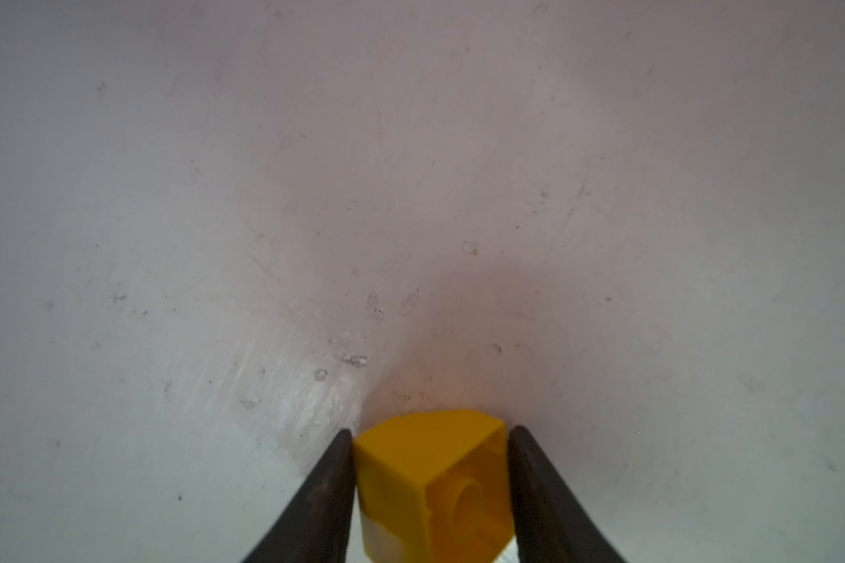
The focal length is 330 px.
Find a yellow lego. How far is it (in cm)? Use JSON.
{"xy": [431, 460], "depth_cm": 7.8}
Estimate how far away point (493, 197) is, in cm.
9.4
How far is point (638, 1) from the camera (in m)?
0.088
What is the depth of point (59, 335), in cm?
10.5
